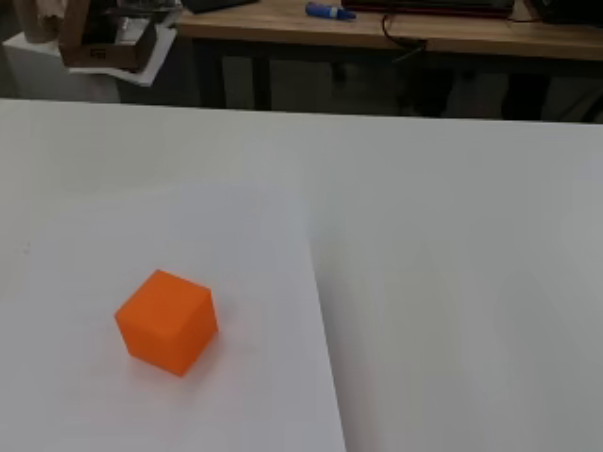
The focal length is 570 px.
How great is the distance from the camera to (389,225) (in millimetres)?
569

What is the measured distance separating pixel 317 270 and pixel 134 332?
0.22 m

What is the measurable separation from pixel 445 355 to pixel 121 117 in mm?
481

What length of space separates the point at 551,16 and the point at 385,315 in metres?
0.89

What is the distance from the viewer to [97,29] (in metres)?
1.39

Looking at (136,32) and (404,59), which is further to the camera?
(136,32)

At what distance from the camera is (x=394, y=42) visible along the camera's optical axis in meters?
1.09

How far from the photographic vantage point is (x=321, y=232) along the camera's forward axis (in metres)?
0.56

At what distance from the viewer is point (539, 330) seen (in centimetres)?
48.0

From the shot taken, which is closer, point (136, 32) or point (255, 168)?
point (255, 168)

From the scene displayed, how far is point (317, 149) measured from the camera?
2.159ft

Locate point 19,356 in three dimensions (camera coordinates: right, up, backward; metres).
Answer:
(-0.177, -0.082, -0.359)

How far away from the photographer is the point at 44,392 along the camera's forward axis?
34.2 cm

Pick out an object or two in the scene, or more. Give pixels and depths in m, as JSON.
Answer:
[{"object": "cube", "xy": [166, 321], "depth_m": 0.329}, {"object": "sheet", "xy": [236, 405], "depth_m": 0.333}]

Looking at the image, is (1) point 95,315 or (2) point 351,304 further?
(2) point 351,304

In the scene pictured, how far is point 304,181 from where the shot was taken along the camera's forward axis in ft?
2.03

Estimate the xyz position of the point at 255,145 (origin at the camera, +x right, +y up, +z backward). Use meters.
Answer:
(-0.057, 0.093, -0.664)

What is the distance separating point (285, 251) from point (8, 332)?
190 mm
